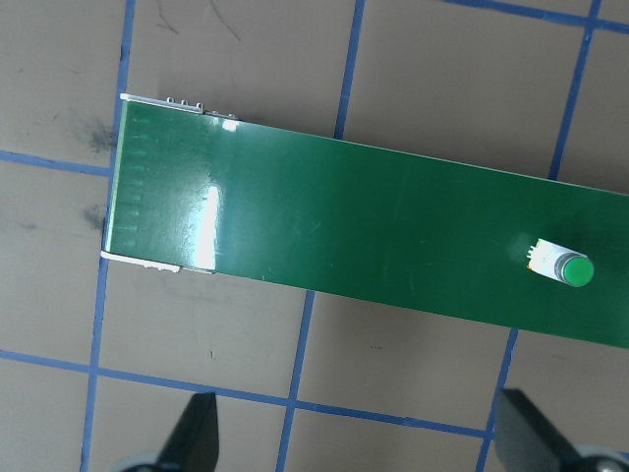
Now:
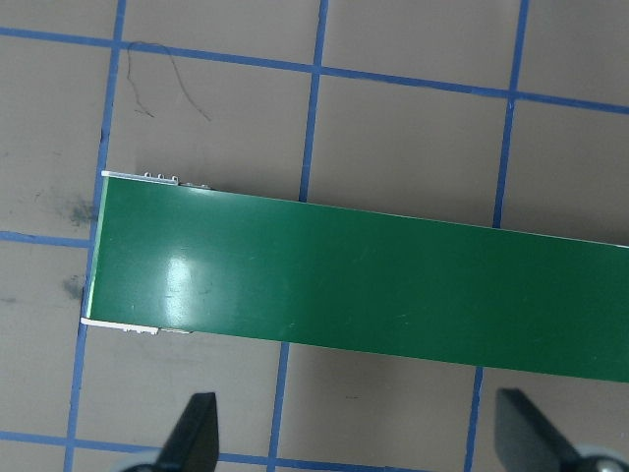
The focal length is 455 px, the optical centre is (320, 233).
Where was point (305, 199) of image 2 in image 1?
[340, 135]
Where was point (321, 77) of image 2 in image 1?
out of view
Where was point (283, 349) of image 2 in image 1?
[308, 294]
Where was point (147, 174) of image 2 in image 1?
[170, 99]
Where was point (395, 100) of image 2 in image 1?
[452, 24]
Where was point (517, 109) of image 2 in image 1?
[594, 41]
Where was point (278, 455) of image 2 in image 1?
[298, 398]
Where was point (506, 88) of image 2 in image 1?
[585, 14]
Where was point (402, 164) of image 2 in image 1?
[453, 101]
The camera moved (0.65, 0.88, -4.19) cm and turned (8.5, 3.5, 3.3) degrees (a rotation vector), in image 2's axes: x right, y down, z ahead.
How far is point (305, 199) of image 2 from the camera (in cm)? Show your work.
Match in image 1: (340, 135)
Lens distortion: small
Without the rotation = (340, 135) rotated by (-8.5, -3.5, -3.3) degrees = (308, 204)
Disparity in y = 204 − 199 = 5 px, too small to triangulate
Depth by eye ≈ 55.2 cm
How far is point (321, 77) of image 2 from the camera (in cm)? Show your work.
Match in image 1: out of view, so can't triangulate
Depth by eye ≈ 55.4 cm
